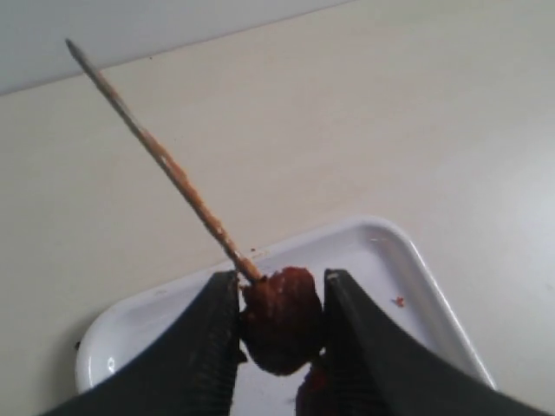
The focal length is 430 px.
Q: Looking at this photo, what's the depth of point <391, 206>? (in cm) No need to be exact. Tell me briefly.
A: Point <391, 206> appears at a camera distance of 29 centimetres.
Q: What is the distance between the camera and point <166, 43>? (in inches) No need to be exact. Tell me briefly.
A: The camera sees point <166, 43> at a depth of 12 inches.
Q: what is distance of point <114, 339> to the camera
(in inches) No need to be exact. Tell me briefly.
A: Looking through the camera, point <114, 339> is about 9 inches away.
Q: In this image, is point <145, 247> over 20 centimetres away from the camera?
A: yep
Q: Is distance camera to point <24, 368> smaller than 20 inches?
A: yep
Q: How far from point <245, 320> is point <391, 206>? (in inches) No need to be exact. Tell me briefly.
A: As the crow flies, point <391, 206> to point <245, 320> is 8 inches.
